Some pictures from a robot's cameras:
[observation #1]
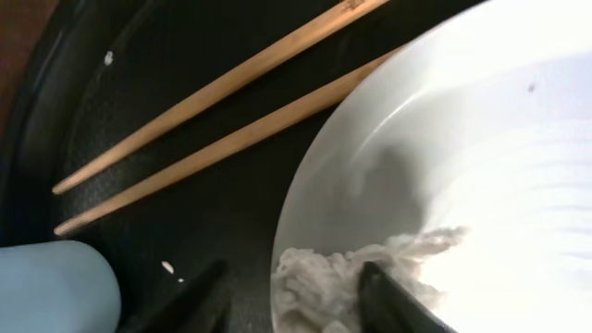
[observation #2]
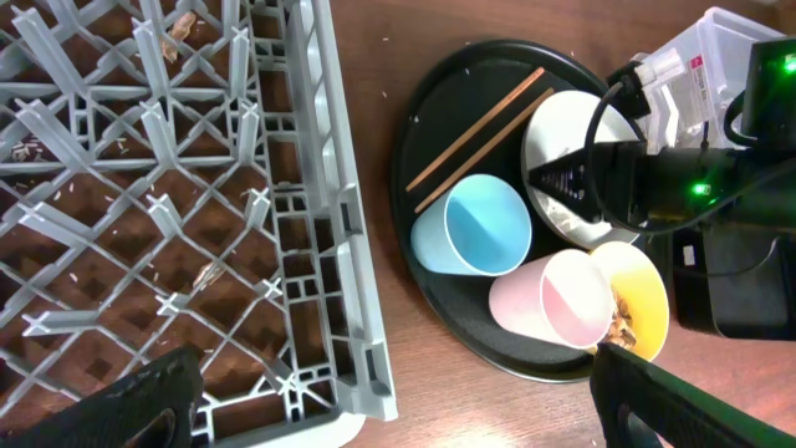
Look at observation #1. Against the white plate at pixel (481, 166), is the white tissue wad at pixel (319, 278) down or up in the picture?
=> down
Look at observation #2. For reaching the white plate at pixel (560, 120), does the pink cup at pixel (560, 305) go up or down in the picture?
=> up
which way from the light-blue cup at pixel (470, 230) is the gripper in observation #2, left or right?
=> left
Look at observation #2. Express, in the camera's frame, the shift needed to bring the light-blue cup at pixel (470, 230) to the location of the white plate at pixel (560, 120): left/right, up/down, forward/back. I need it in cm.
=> 12.2 cm to the right, 12.5 cm up, 10.6 cm forward
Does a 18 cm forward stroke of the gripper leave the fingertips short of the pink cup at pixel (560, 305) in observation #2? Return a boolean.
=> true
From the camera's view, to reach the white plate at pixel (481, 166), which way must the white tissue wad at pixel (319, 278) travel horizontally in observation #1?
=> right
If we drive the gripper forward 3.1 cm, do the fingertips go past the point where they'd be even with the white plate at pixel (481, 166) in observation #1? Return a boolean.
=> true
